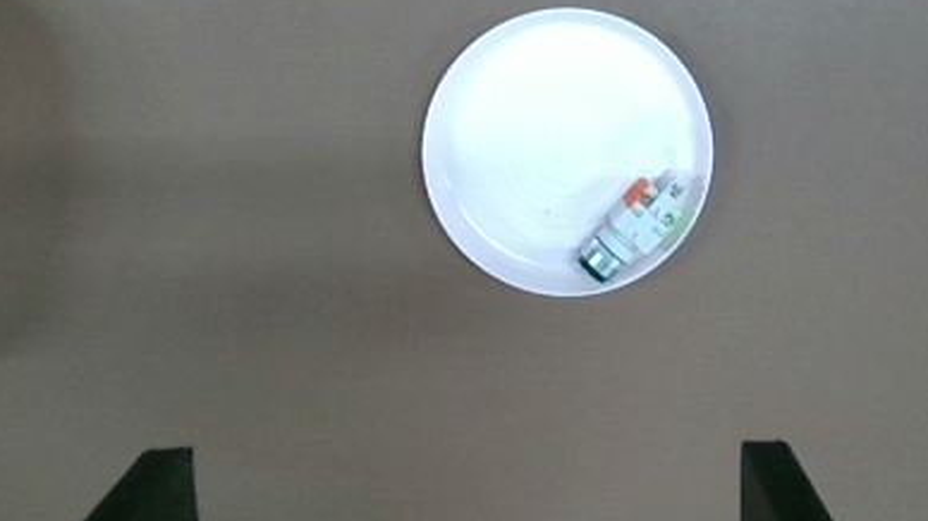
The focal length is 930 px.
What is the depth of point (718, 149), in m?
0.60
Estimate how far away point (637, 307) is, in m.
0.61
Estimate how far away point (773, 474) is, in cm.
13.4
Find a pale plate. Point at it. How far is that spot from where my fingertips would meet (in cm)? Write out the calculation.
Where the fingertips would meet: at (468, 462), depth ≈ 16.4 cm
Pale plate: at (563, 108), depth ≈ 59.9 cm
Forward = object depth - fingertip depth = 59.9 - 16.4 = 43.5 cm
Right of the fingertips ≈ 3.3 cm
Down from the fingertips ≈ -7.1 cm
Total distance = √(forward² + right² + down²) = √(43.5² + 3.3² + (-7.1)²) = 44.2 cm
